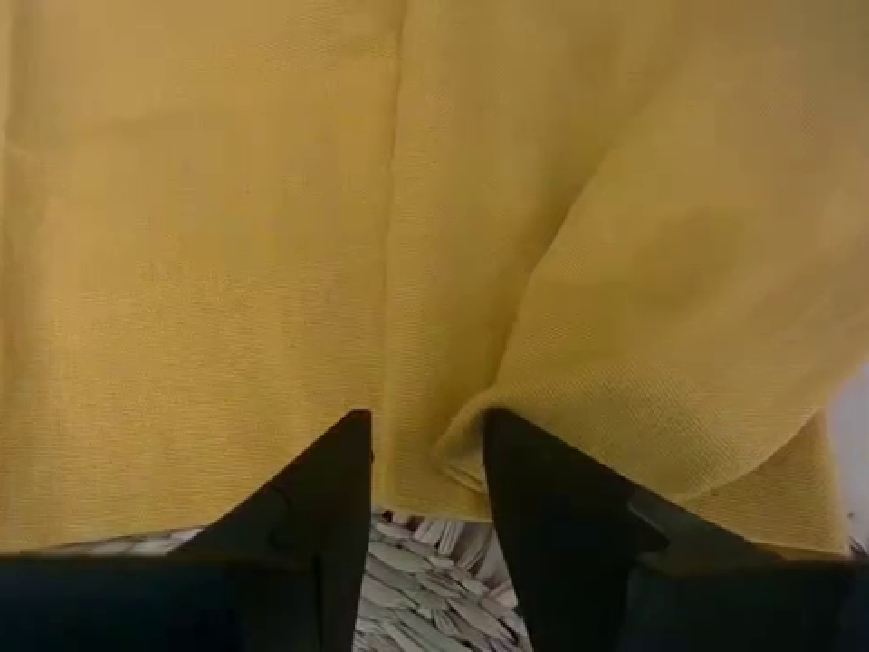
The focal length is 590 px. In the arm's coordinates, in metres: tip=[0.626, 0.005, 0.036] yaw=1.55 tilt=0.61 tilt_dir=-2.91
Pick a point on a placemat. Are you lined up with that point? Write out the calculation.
Placemat: at (411, 540)
Going straight down, the gripper lands at: (431, 435)
Offset right in the image: about -0.006 m
Offset up in the image: about -0.022 m
Image right, in the arm's axes = (cos(yaw), sin(yaw)) = (cos(1.55), sin(1.55)) = (0.021, 1.000)
Image up, in the arm's axes = (-sin(yaw), cos(yaw)) = (-1.000, 0.021)
Move = offset right * image right + offset up * image up = -0.006 * (0.021, 1.000) + (-0.022) * (-1.000, 0.021) = (0.022, -0.006) m
Target = tip + move = (0.626, 0.005) + (0.022, -0.006) = (0.648, -0.001) m
Length of the move = sqrt(0.022^2 + (-0.006)^2) = 0.023 m
Lined up (within 0.02 m)? 0.023 >= 0.02, so no
